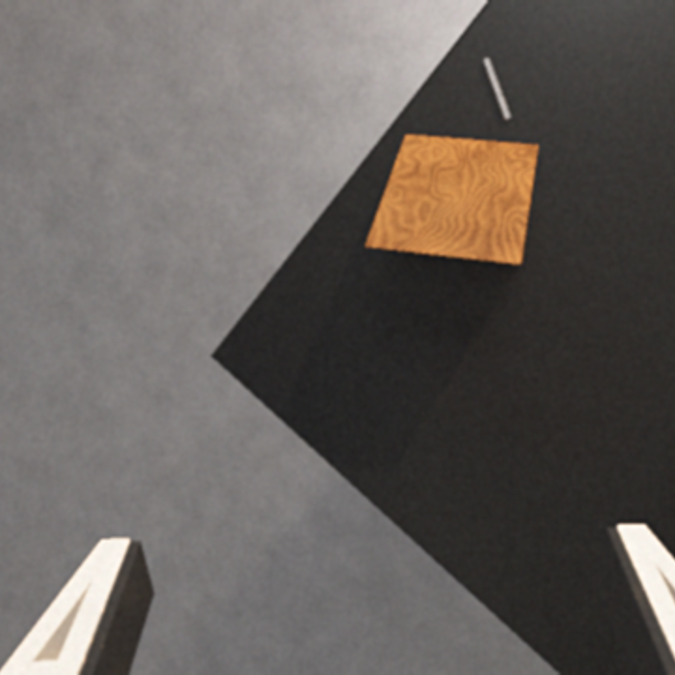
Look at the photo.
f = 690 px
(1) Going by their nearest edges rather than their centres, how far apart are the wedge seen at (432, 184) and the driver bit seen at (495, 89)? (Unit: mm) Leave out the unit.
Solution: 10
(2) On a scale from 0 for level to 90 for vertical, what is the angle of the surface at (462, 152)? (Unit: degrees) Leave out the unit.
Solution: 47
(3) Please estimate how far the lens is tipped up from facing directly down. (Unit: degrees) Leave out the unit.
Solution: 17
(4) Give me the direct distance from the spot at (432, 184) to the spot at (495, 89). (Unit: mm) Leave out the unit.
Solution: 60
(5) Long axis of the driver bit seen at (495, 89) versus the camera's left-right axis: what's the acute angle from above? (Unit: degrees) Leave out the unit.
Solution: 68
